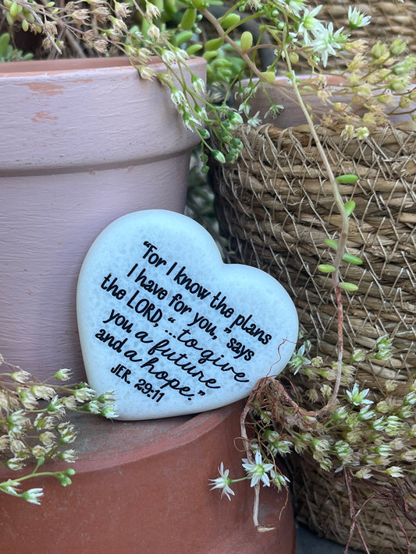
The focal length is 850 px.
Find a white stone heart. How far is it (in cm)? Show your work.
Position in the image: (176, 319)
Edges: (81, 269), (278, 372)
Size in pixels = sqrt((278 - 81)**2 + (372 - 269)**2) = 222 px
Actual size ~ 9.9 cm
Distance = focal length * actual size / size in pixels = 850 * 9.9 / 222 = 37.9 cm
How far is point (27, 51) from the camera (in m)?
0.499
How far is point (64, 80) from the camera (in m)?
0.343
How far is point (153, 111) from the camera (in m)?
0.365
